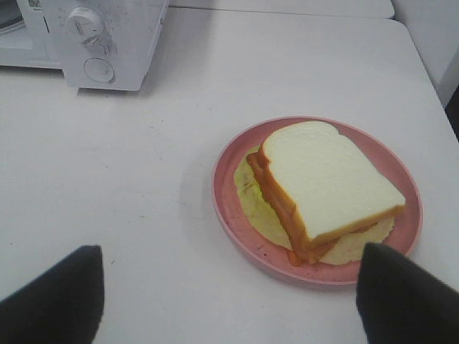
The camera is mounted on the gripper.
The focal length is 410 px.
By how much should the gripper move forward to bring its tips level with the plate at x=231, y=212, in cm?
26.4

